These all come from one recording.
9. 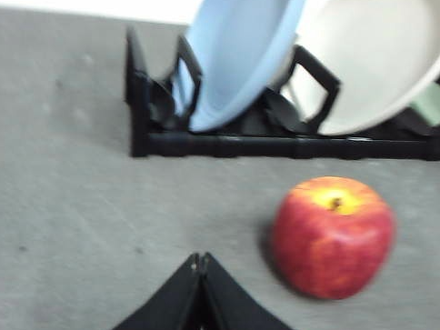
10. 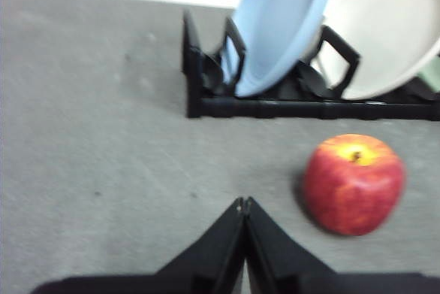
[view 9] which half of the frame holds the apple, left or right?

right

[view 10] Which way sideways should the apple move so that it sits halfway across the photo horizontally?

left

